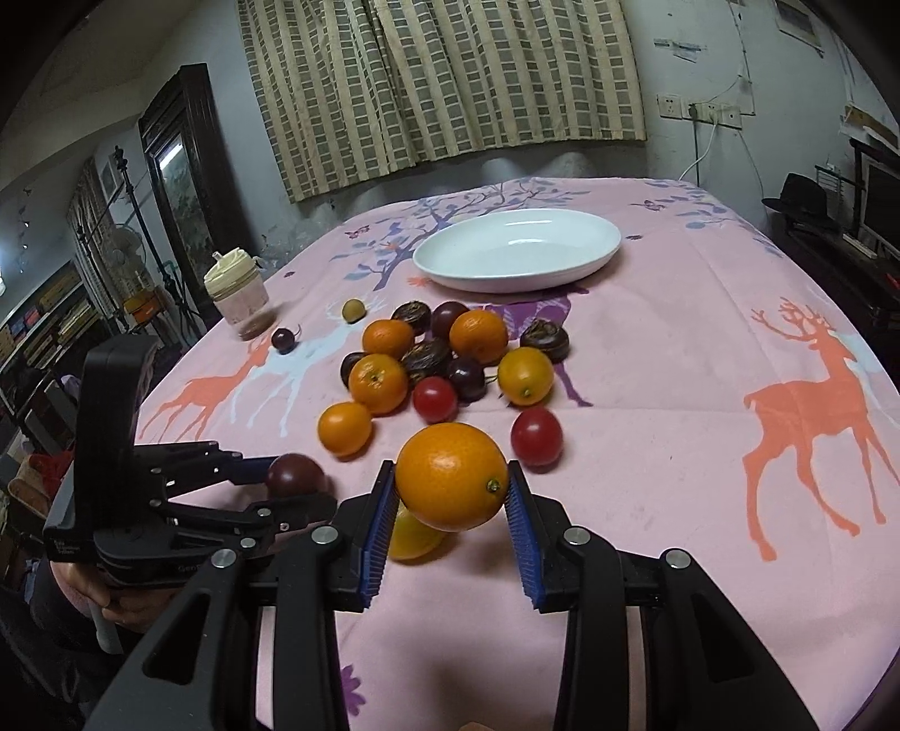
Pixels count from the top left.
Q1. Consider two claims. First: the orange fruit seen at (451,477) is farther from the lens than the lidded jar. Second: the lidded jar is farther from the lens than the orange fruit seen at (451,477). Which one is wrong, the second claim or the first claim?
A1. the first claim

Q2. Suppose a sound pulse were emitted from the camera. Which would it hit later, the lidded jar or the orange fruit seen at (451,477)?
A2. the lidded jar

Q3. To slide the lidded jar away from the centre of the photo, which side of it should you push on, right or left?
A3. right

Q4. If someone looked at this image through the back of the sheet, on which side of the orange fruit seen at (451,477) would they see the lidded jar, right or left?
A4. right

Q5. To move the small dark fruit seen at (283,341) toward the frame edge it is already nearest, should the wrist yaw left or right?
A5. right

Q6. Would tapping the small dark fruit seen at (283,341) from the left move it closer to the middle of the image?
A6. yes

